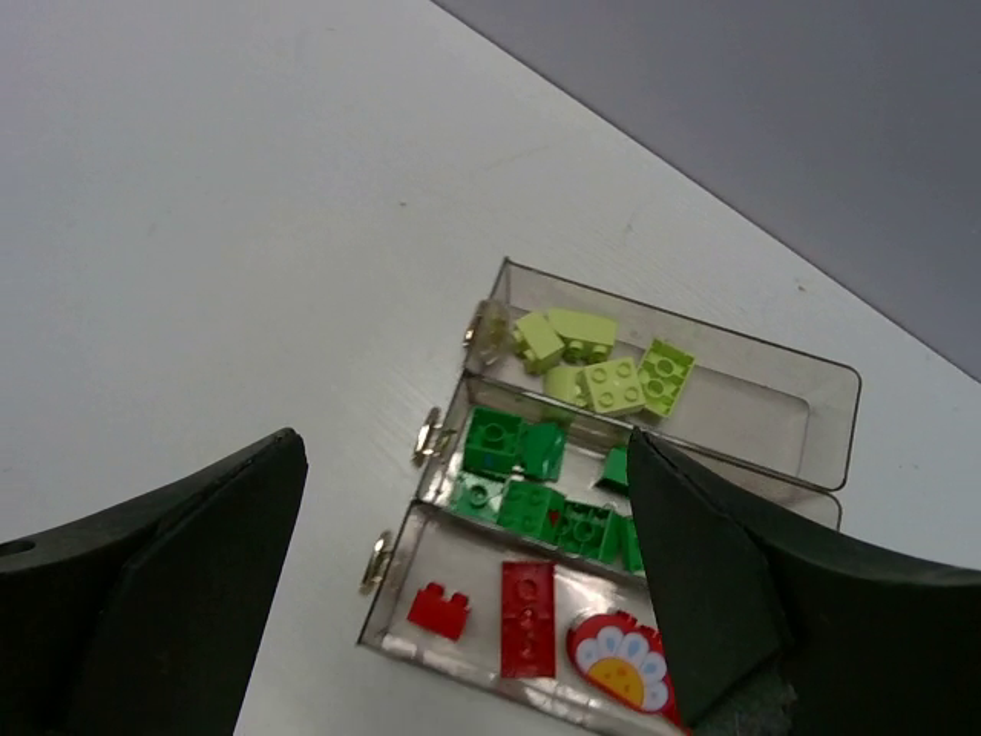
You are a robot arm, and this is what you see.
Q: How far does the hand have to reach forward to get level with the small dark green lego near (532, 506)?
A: Around 8.5 cm.
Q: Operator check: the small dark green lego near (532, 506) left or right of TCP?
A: Right.
